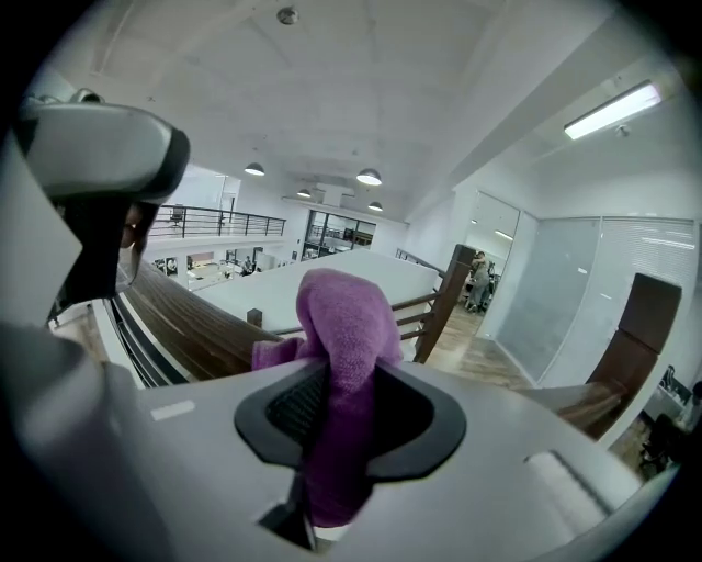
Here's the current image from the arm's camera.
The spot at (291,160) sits 516 centimetres from the camera.
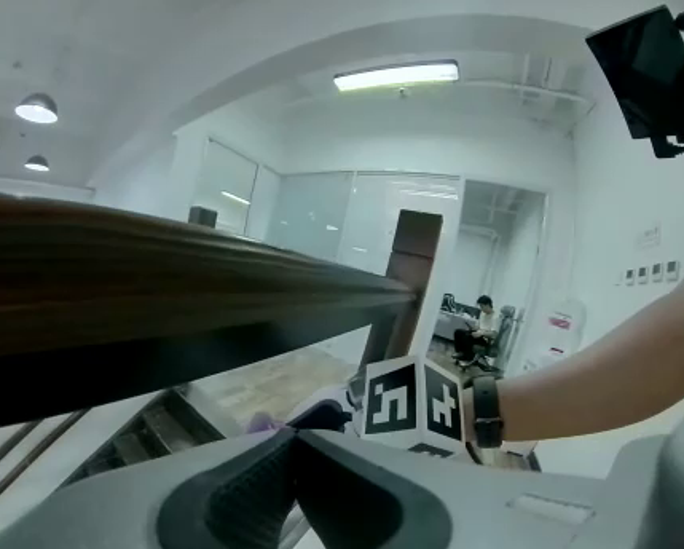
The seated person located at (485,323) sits 353 centimetres from the camera.
